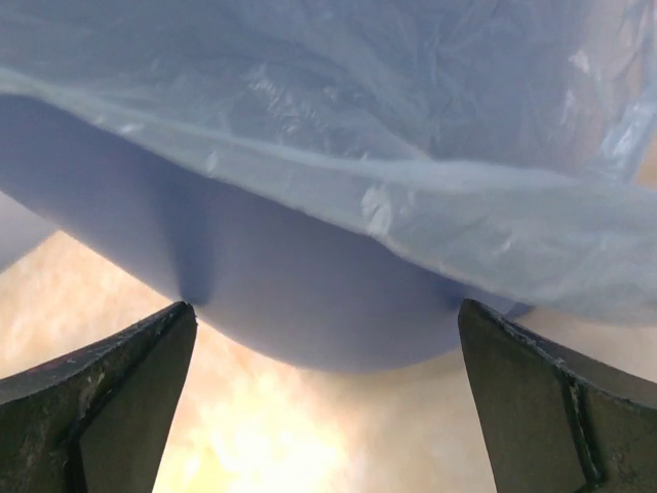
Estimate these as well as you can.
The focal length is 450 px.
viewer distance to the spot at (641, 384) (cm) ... 8.1
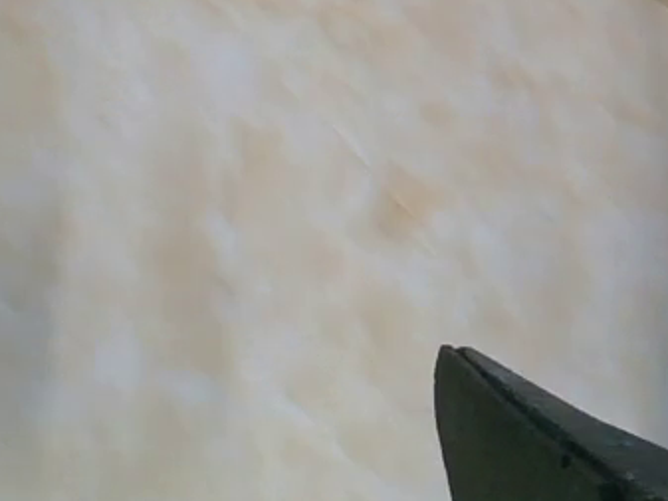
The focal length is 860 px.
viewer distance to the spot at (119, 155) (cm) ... 28.0
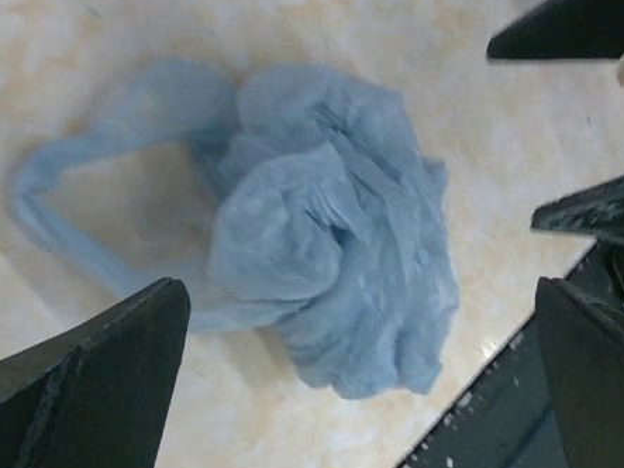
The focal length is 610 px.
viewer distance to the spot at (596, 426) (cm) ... 10.8
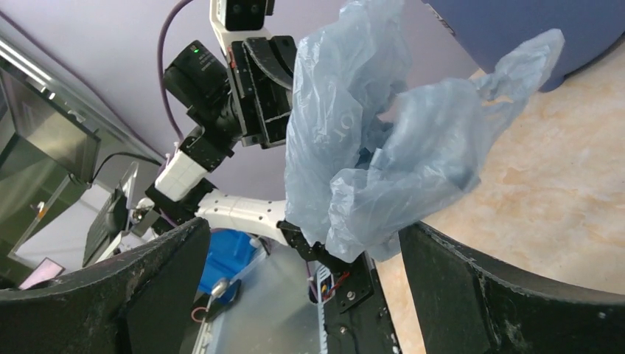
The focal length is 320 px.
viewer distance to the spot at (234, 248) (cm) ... 96.0
